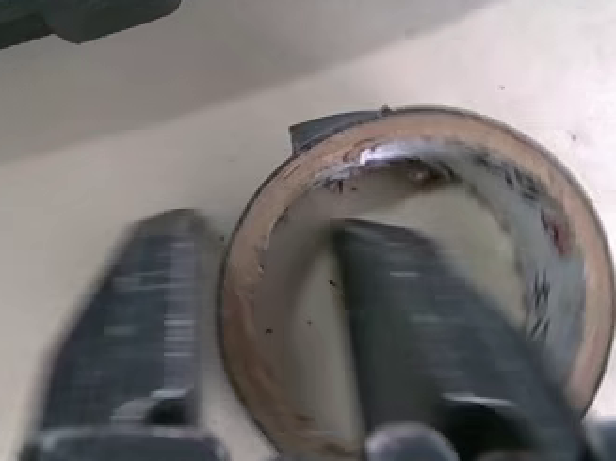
depth reading for the point at (x=147, y=414) (inches) = 2.5
the point at (x=291, y=232) depth (inches) = 4.1
the point at (x=164, y=185) z distance from camera (inches) = 4.3
distance to the point at (x=283, y=183) minus distance to the point at (x=59, y=429) (inches) = 1.4
range to the point at (x=522, y=215) (inches) = 4.2
the point at (x=338, y=87) distance to camera (inches) = 4.4
real distance the point at (x=283, y=183) to the point at (x=147, y=414) (inches) = 1.6
the point at (x=59, y=429) to the point at (x=338, y=87) dist (inches) = 2.7
